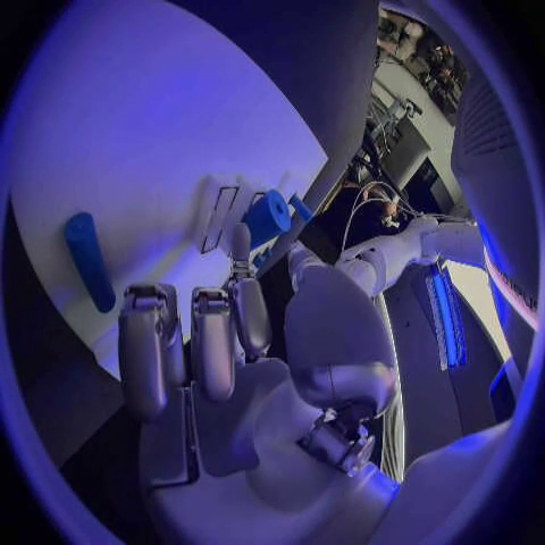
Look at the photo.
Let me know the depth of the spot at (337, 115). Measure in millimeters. 171 millimeters
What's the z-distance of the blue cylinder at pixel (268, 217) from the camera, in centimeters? 12 centimeters
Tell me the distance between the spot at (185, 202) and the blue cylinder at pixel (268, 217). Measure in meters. 0.07 meters
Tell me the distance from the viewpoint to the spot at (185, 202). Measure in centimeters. 9 centimeters
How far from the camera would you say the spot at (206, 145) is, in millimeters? 74 millimeters
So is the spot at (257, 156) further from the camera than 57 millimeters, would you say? yes
